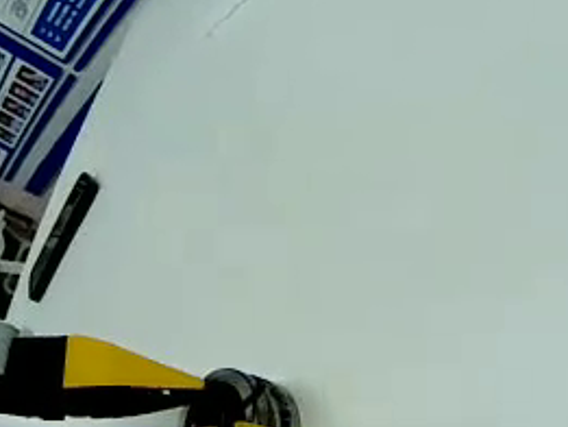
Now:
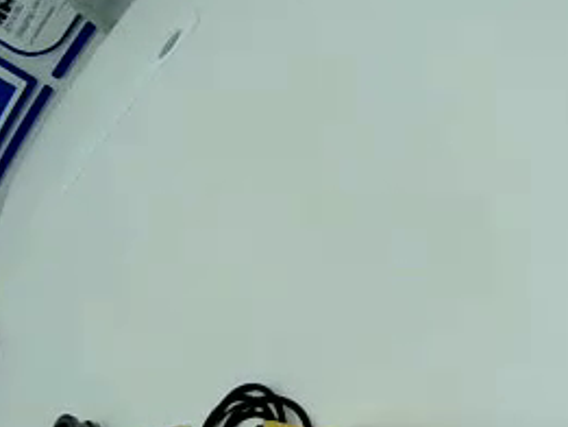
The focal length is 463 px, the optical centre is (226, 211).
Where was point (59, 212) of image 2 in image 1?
[210, 42]
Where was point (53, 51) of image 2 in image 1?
out of view
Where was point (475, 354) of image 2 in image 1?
out of view
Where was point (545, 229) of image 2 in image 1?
out of view
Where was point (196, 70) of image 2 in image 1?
out of view
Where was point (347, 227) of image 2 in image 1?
out of view
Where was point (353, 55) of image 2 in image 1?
out of view
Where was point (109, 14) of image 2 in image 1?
out of view
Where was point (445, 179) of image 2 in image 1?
out of view
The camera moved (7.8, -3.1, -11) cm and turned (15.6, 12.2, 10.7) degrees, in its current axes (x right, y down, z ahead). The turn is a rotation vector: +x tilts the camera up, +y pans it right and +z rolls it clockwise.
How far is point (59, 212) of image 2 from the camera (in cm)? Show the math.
Match in image 1: (210, 42)
Lens distortion: too large to triangulate
Depth: about 54.0 cm
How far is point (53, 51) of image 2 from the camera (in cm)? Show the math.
Match in image 1: out of view, so can't triangulate
Depth: about 206.0 cm
